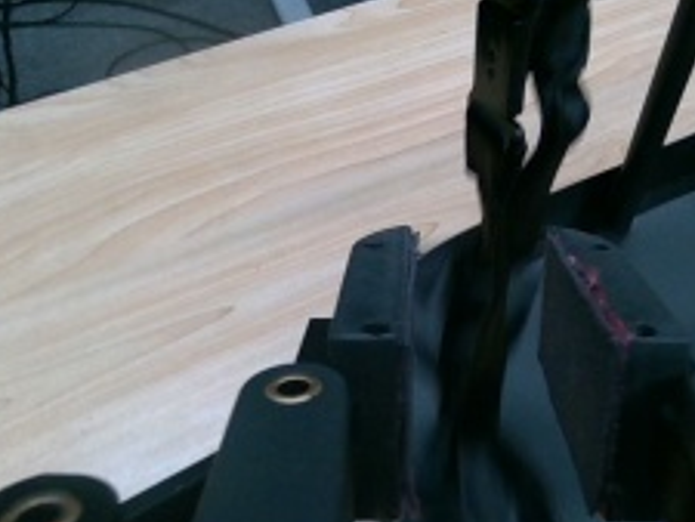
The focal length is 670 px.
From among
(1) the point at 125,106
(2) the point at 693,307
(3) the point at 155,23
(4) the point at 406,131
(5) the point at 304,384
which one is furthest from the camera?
(3) the point at 155,23

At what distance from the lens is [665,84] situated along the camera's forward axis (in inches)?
8.54

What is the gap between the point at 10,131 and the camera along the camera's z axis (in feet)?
1.214

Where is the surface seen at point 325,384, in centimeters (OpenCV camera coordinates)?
(-0.2, 1.3, 7.2)

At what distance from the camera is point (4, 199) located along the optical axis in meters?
0.341

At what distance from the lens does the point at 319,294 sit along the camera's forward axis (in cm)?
29.1

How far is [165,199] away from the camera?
331mm

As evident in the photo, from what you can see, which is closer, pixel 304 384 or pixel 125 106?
pixel 304 384

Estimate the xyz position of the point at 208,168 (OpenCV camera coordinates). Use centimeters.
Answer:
(-6.8, -4.6, 34.0)

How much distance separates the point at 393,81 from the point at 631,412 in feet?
1.021

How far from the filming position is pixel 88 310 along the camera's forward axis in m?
0.300

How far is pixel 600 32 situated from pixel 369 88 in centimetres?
13.8

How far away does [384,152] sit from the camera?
1.095 ft

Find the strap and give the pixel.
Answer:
[517,155]

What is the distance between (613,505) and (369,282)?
0.134ft

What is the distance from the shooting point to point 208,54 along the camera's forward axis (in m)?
0.391

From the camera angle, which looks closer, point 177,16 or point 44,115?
point 44,115

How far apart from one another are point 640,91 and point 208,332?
249 mm
